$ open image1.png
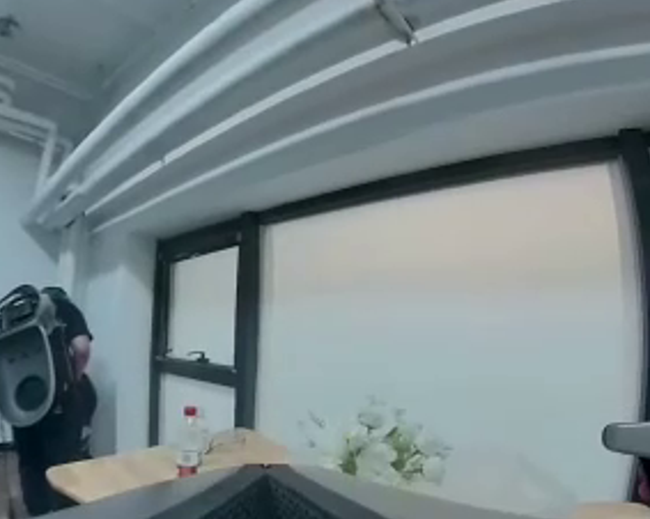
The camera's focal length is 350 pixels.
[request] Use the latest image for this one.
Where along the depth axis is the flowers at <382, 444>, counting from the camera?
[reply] Approximately 41.3 cm.
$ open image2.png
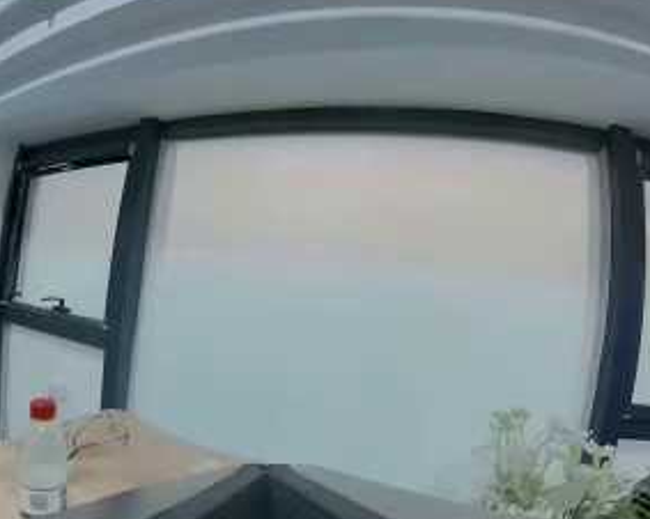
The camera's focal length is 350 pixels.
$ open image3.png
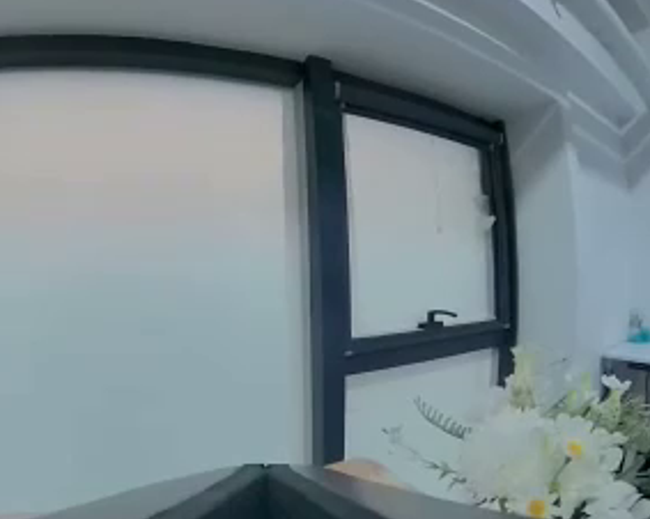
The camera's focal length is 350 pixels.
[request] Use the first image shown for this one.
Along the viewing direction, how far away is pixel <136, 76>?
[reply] Approximately 205.1 cm.
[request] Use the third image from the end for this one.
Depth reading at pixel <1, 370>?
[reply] Approximately 101.0 cm.
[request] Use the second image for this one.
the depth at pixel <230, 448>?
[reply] Approximately 102.1 cm.
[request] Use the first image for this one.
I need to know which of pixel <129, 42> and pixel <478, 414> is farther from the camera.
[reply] Pixel <129, 42>.
